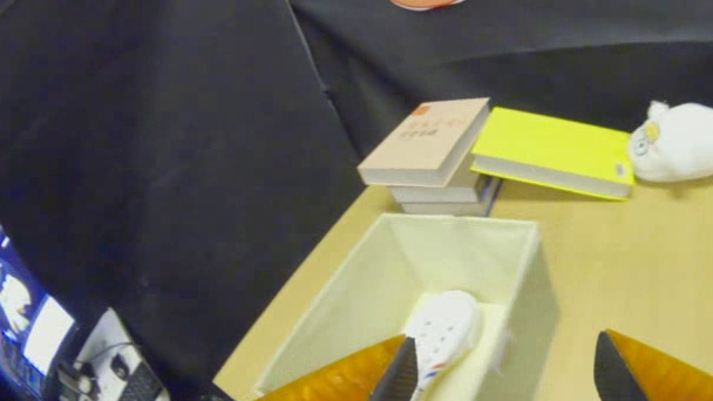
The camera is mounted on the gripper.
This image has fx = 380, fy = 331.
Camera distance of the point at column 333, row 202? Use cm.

The depth is 122.1 centimetres.

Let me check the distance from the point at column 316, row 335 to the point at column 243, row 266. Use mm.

Best guess: 762 millimetres.

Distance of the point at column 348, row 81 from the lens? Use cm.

Depth: 107.6 centimetres.

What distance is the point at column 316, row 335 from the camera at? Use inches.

The depth is 14.4 inches.

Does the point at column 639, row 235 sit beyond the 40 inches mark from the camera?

No.

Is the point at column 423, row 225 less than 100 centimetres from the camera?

Yes.

